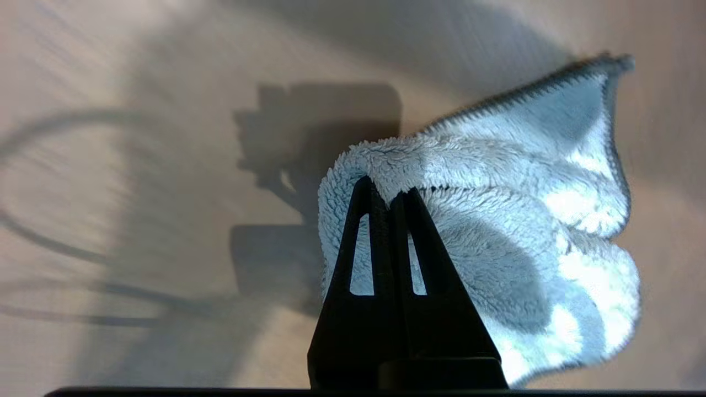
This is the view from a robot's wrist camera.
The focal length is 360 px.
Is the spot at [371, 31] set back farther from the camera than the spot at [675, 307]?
no
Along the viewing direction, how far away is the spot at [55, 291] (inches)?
6.7
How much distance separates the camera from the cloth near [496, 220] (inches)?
6.1
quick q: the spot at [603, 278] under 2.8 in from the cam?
no
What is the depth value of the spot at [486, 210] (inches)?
6.0
